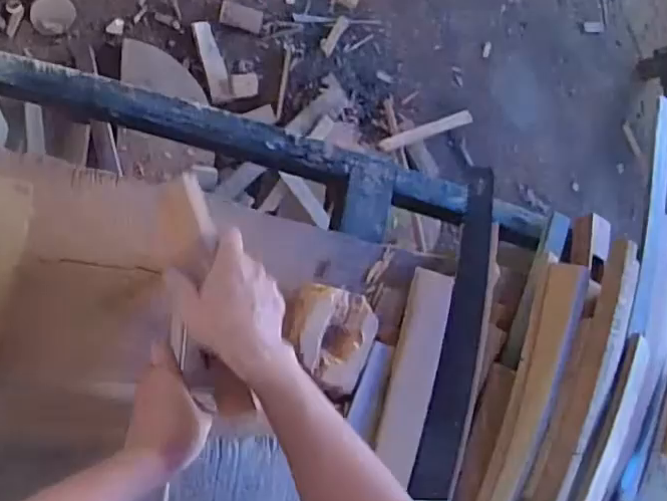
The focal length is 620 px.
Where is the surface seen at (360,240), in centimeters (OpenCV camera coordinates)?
(3.1, -1.1, 71.1)

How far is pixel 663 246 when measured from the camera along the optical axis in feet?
2.989

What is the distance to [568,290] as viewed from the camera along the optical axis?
72.5cm

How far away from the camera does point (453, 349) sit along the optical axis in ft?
2.323

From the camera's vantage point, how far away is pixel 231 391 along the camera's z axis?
1.796ft

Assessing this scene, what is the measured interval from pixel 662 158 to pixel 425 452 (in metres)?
0.596

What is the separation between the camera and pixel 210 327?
488 mm

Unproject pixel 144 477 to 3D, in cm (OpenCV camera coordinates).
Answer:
(-12.6, 16.6, 41.2)

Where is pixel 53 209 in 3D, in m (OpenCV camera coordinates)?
(-0.271, -0.039, 0.557)

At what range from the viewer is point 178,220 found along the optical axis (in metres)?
0.535

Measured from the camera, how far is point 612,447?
0.776m

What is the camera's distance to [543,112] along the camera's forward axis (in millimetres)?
1735

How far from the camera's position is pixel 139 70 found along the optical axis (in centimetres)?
125.0
